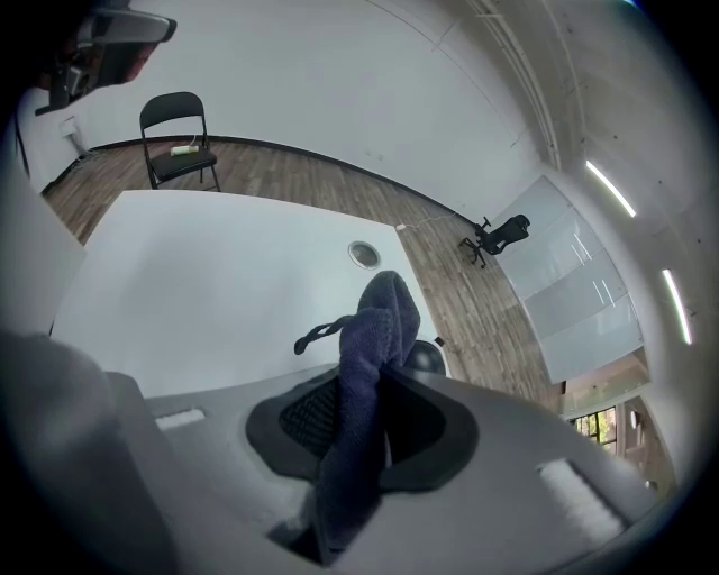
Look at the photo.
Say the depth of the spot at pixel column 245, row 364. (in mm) 141 millimeters.
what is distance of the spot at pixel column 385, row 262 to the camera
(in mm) 314 millimeters.
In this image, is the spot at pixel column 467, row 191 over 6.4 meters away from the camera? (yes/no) No.
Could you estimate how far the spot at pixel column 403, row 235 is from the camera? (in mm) 1887 millimeters.
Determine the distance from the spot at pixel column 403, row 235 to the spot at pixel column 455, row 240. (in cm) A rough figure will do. 128 centimeters.
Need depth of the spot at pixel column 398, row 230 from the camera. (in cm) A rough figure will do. 189 centimeters.
